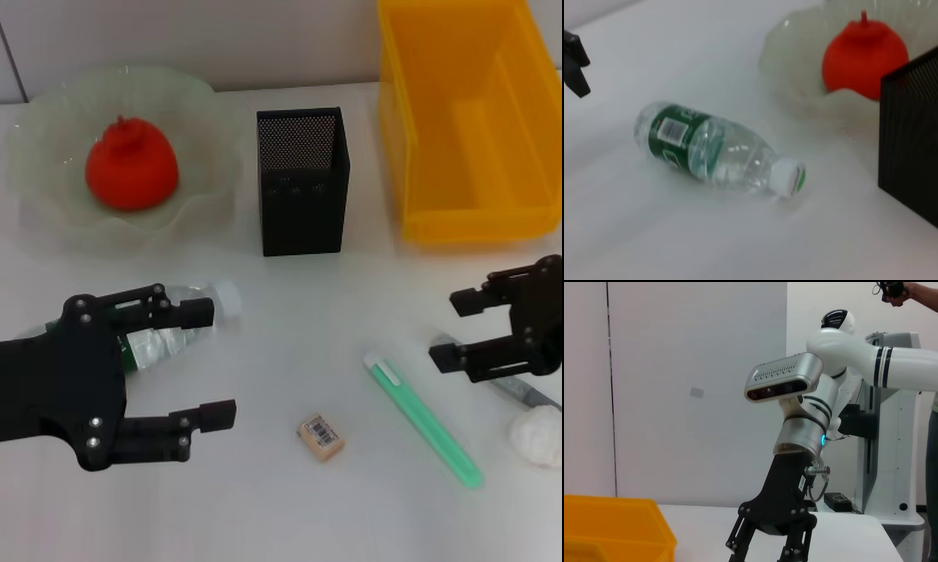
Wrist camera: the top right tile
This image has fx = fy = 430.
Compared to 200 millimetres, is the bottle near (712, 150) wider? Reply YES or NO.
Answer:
NO
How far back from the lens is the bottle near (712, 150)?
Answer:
Around 0.38 metres
